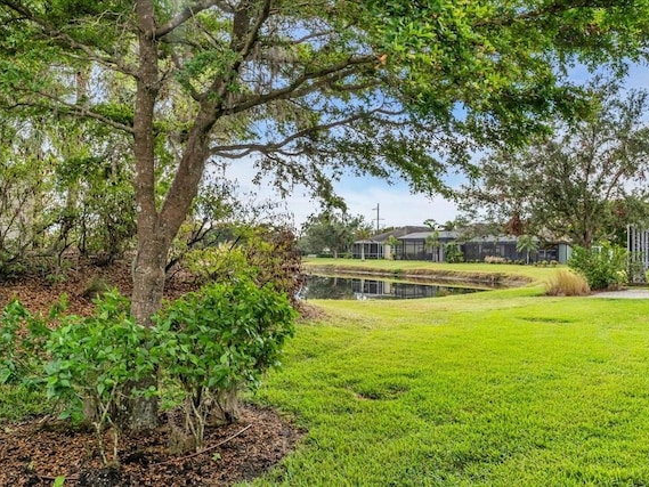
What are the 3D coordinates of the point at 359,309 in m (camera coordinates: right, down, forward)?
(0.86, 1.60, 11.24)

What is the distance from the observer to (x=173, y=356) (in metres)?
2.60

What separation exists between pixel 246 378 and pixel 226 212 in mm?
5399

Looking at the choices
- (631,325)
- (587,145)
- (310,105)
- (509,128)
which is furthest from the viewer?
(587,145)

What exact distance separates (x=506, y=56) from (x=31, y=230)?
6.95m

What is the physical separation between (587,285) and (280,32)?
14.0 metres

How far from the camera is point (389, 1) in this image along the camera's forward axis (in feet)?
6.47

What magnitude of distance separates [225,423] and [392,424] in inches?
50.8

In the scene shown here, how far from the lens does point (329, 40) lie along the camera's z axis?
3806mm

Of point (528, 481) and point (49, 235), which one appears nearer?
point (528, 481)

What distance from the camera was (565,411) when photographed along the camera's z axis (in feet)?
12.7

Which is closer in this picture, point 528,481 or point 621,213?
point 528,481

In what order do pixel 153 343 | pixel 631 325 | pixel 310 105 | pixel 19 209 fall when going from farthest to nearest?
1. pixel 631 325
2. pixel 19 209
3. pixel 310 105
4. pixel 153 343

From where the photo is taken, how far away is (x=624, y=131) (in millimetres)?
15992

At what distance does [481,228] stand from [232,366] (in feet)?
61.8

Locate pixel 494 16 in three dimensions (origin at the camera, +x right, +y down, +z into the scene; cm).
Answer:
(102, -136, 278)

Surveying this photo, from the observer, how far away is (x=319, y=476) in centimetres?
284

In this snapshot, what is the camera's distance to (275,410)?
13.2 ft

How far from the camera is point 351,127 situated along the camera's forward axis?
4.66 m

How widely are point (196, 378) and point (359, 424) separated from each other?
1.50 metres

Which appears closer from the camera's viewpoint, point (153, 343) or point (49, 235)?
point (153, 343)

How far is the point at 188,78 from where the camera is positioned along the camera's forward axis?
3.13 metres

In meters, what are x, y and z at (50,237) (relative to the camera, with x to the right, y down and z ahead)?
(-4.35, -0.09, 7.39)
